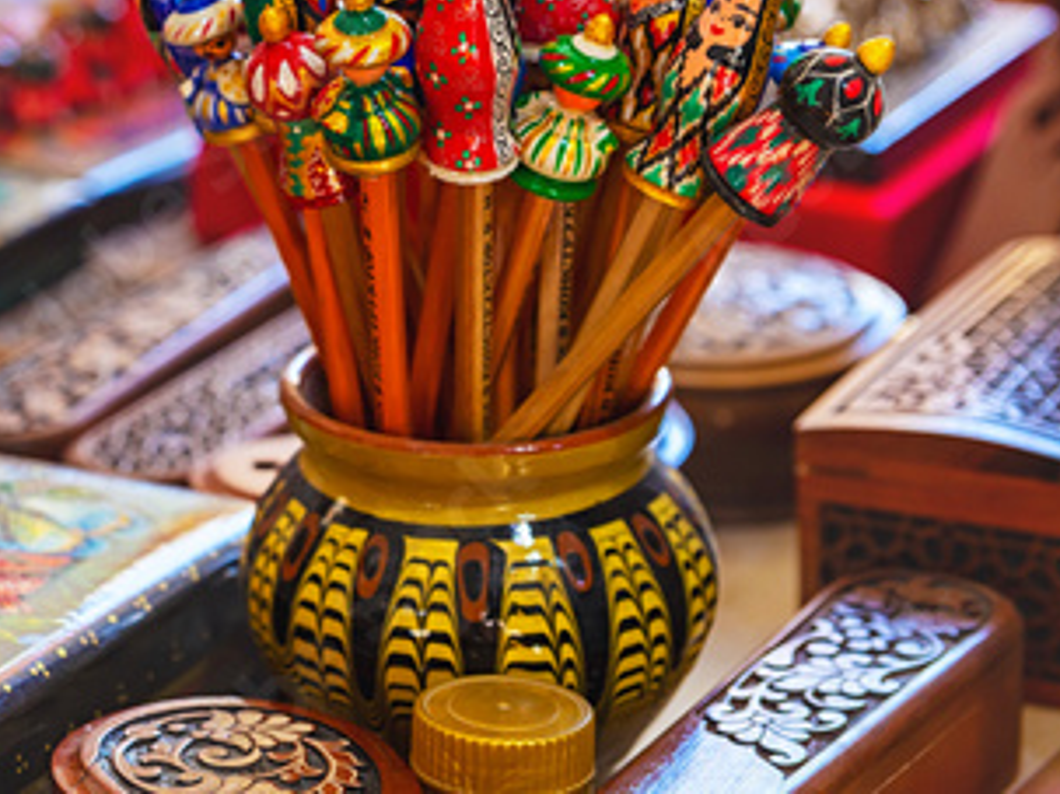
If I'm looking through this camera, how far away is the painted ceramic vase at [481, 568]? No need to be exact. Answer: 70 centimeters
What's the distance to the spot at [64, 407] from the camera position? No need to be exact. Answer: 98 centimeters
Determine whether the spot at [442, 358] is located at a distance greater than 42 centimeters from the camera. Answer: Yes
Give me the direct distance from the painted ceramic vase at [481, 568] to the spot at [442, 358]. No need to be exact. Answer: 5 centimeters
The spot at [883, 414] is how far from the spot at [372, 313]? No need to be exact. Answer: 20 centimeters
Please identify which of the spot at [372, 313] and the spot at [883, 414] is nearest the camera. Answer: The spot at [372, 313]
